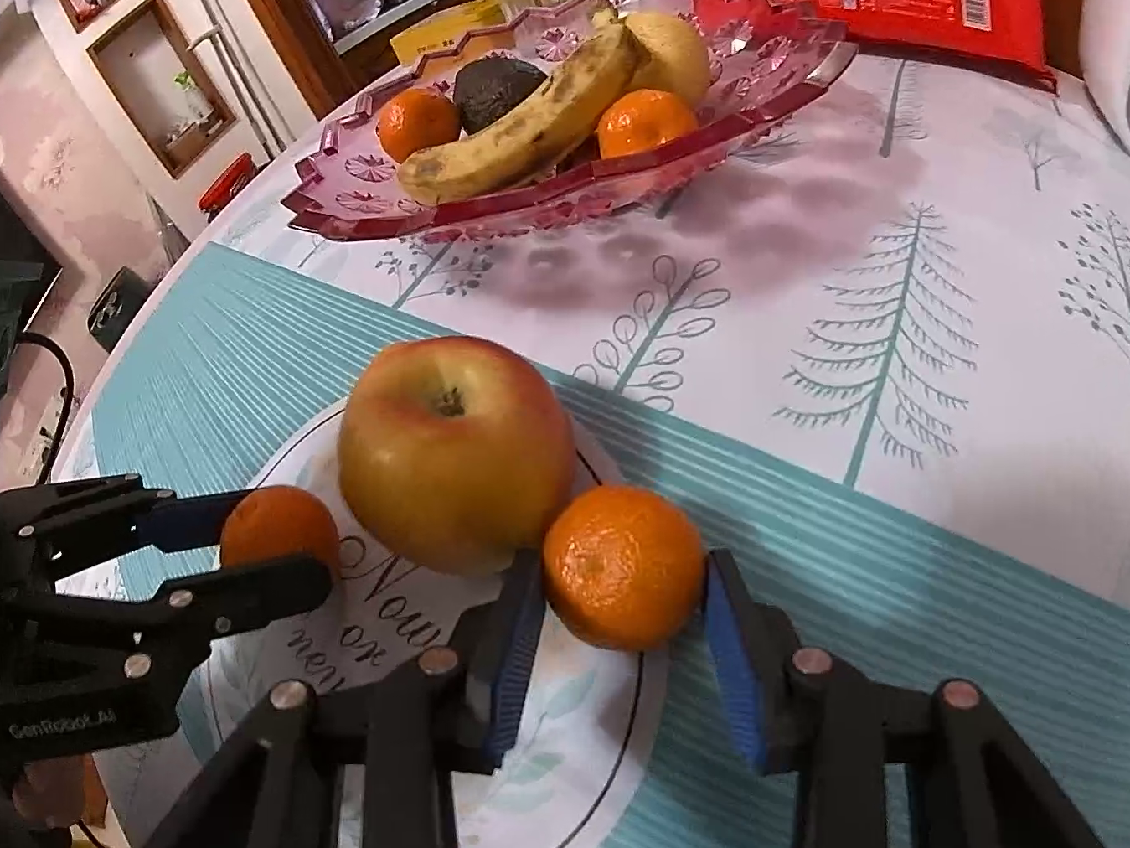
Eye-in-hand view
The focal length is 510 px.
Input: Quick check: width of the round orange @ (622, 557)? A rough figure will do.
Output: Around 36 mm, I'd say.
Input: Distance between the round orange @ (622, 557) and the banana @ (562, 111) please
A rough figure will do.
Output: 166 mm
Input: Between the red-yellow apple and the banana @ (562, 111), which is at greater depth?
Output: The banana, it's more distant.
